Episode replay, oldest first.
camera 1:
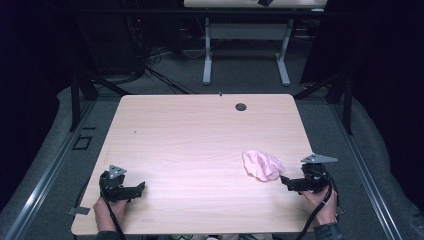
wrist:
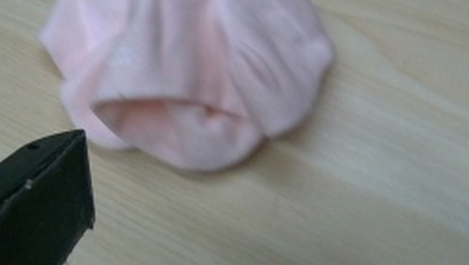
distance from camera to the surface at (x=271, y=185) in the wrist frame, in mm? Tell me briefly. 148 mm.
